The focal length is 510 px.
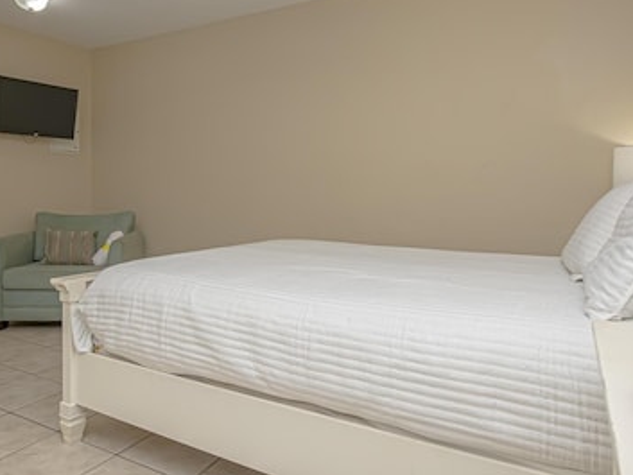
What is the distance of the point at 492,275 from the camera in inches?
78.4

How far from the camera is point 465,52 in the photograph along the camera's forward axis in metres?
3.26

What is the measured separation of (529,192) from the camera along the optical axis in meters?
3.19

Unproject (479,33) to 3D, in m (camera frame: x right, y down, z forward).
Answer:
(0.97, -1.26, 3.22)

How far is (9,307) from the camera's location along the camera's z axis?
11.5ft

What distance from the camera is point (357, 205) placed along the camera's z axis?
3642 mm

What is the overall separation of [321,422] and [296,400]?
10 centimetres

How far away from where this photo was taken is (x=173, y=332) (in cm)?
167

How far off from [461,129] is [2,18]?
361 centimetres

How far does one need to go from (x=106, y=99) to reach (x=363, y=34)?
256 cm

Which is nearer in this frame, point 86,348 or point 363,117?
point 86,348

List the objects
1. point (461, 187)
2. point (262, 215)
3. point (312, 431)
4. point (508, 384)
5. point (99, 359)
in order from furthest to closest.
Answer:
1. point (262, 215)
2. point (461, 187)
3. point (99, 359)
4. point (312, 431)
5. point (508, 384)

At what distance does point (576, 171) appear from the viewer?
3.08m

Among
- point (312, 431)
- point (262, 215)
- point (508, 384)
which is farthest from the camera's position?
point (262, 215)

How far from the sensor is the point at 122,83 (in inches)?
177

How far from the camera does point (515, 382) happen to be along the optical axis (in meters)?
1.25

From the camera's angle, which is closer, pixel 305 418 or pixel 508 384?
pixel 508 384

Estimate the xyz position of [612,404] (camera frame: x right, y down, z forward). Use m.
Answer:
(0.37, 0.21, 0.75)

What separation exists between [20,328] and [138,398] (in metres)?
2.44

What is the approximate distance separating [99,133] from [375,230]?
287 centimetres

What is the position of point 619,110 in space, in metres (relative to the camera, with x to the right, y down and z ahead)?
(1.59, -0.70, 2.98)

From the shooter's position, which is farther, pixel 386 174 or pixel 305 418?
pixel 386 174

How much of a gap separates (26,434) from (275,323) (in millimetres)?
1358
